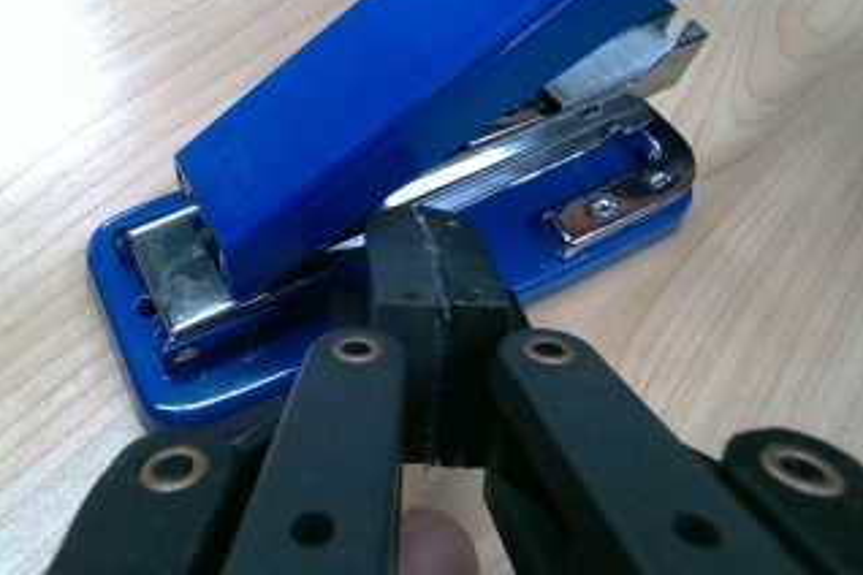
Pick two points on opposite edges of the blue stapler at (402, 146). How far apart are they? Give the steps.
Actual size ~ 13.3 cm
Edges: (89, 265), (704, 33)
Apparent size = sqrt((704 - 89)**2 + (265 - 33)**2) = 657 px
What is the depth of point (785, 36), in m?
0.195
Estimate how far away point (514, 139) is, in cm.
11.6
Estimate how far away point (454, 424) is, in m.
0.066
